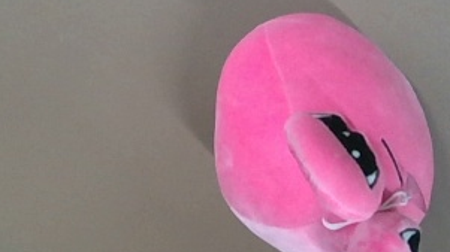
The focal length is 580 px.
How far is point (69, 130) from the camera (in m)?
0.51
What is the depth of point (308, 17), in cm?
38.4
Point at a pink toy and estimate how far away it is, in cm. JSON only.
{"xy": [323, 142], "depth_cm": 28.0}
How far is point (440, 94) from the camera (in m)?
0.44
